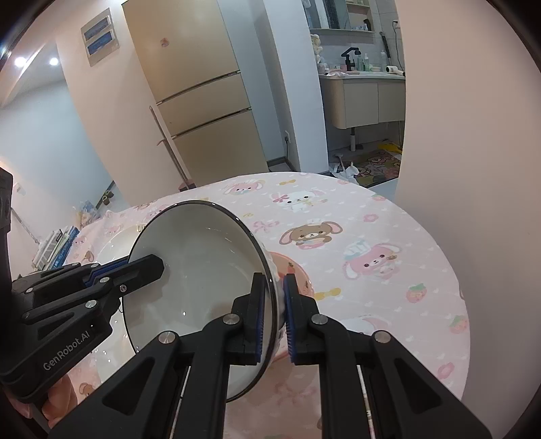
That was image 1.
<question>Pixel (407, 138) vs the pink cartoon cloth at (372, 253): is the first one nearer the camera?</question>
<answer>No</answer>
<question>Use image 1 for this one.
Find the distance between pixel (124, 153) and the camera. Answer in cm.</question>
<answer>145.4 cm</answer>
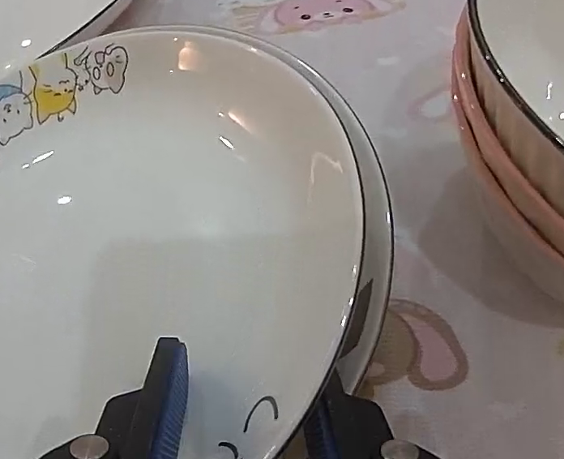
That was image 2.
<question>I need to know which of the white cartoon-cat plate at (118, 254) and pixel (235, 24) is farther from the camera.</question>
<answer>Pixel (235, 24)</answer>
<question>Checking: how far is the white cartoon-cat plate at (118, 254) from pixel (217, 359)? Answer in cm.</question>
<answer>5.6 cm</answer>
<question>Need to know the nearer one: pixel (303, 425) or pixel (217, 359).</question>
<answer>Pixel (303, 425)</answer>
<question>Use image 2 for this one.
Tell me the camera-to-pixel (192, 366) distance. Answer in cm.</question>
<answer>13.5 cm</answer>
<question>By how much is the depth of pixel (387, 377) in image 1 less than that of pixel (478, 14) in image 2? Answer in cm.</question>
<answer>6.1 cm</answer>
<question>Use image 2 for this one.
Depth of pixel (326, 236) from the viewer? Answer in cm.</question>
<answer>13.4 cm</answer>
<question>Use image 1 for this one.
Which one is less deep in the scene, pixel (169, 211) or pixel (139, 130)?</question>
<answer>Pixel (169, 211)</answer>
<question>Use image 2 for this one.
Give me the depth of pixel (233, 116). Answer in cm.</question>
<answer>17.0 cm</answer>
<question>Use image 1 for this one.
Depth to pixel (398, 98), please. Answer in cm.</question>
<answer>120.8 cm</answer>
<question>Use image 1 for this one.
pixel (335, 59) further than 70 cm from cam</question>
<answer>Yes</answer>
